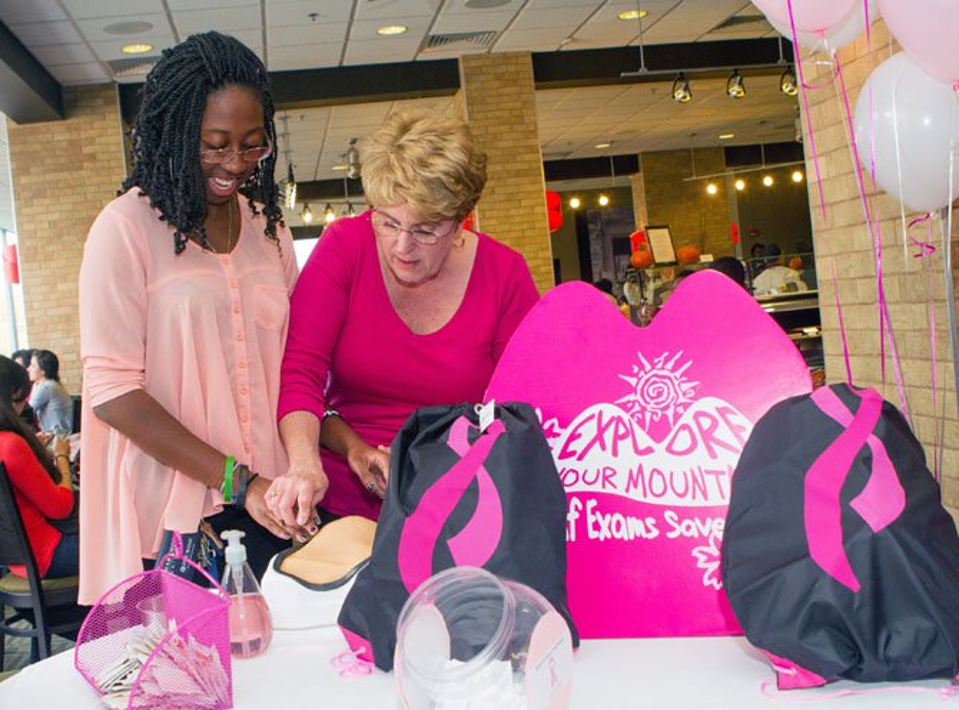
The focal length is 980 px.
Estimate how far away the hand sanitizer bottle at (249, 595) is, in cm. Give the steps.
Edge pixels: (237, 530), (254, 657)
Actual size ≈ 16.3 cm
Apparent size = √((254 - 237)² + (657 - 530)²) = 128 px
Distance = focal length × actual size / apparent size = 980 × 16.3 / 128 = 124.8 cm
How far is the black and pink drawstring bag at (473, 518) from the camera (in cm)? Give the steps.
Edge pixels: (527, 404), (358, 657)
Actual size ≈ 34.9 cm
Apparent size = √((527 - 358)² + (657 - 404)²) = 304 px
Distance = focal length × actual size / apparent size = 980 × 34.9 / 304 = 112.5 cm
